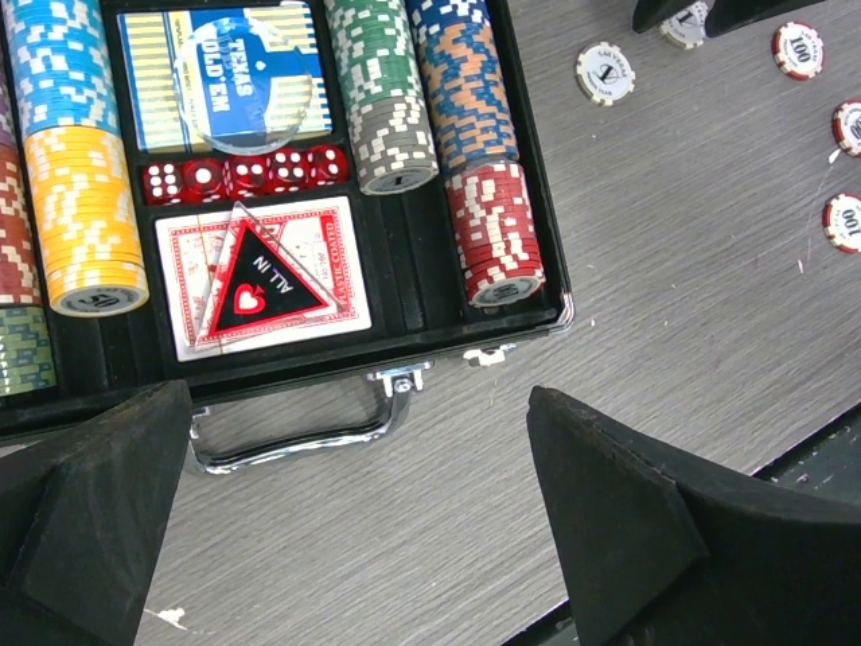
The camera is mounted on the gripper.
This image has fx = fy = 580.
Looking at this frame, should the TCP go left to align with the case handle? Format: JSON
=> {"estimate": false}
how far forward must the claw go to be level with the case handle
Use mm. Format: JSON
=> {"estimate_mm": 75}
